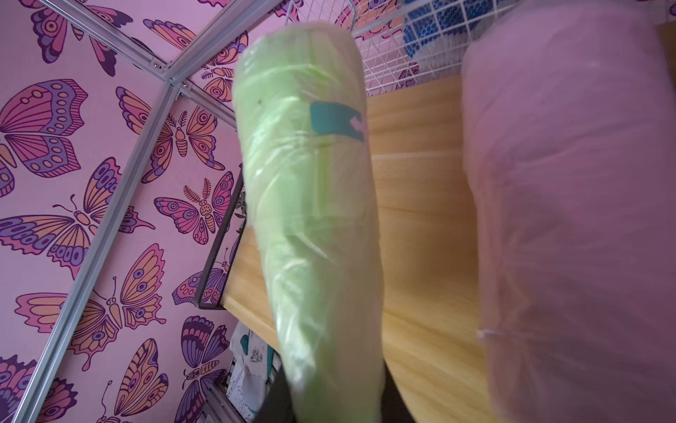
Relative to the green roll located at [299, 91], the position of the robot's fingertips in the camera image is lower.
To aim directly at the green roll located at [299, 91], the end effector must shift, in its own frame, up.
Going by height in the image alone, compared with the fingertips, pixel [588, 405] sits lower.
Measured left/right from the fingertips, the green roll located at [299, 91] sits 1.1 centimeters to the left.
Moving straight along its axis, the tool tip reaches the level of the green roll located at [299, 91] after 2.2 centimeters.
